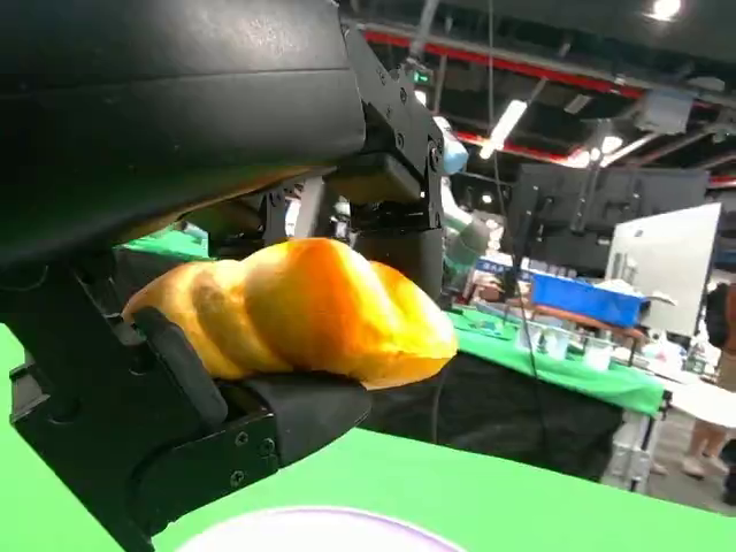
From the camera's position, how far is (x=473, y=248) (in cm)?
169.4

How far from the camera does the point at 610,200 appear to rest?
2273 millimetres

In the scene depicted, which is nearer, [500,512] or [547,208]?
[500,512]

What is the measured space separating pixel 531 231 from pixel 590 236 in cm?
31.6

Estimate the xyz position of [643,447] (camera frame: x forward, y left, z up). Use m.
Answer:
(0.945, -0.568, -0.361)

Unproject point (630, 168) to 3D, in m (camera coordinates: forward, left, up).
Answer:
(2.229, -1.272, 0.545)

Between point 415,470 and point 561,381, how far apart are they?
60.7 cm

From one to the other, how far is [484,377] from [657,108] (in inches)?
166.33

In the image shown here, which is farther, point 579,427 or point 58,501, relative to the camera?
point 579,427

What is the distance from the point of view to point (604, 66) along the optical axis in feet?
12.793

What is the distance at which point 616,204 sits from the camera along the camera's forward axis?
225.2 cm

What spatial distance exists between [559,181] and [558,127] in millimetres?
3482

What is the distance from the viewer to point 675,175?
2108 mm

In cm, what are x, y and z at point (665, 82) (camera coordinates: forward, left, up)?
(385.1, -250.3, 169.0)

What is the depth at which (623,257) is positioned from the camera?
1.576 m

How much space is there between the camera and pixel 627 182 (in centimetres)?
223.3

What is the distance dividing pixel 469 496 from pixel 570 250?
222.0 centimetres

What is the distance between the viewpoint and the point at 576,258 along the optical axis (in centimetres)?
235.1

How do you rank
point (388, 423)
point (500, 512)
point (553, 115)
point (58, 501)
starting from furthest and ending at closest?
point (553, 115) → point (388, 423) → point (500, 512) → point (58, 501)

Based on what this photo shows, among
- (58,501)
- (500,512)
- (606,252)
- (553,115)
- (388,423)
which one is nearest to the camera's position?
(58,501)

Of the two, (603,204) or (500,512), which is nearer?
(500,512)

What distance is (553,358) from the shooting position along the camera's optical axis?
93.7 centimetres

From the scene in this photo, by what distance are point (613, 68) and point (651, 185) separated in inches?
91.93
